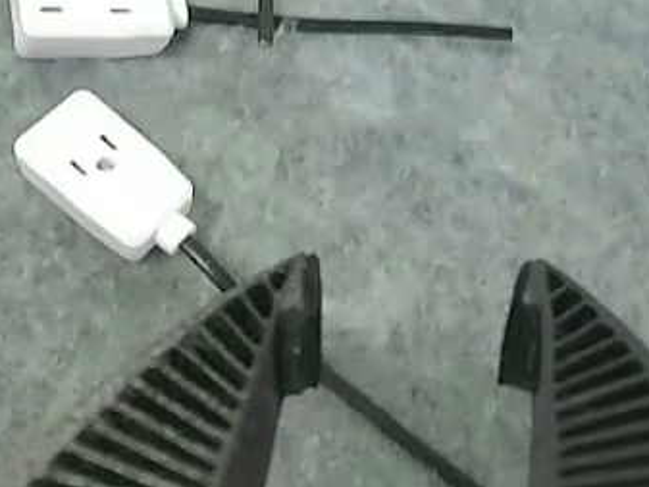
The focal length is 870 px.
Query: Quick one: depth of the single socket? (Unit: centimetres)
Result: 26.0
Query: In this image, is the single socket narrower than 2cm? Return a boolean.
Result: False
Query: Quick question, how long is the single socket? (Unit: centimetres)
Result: 5.6
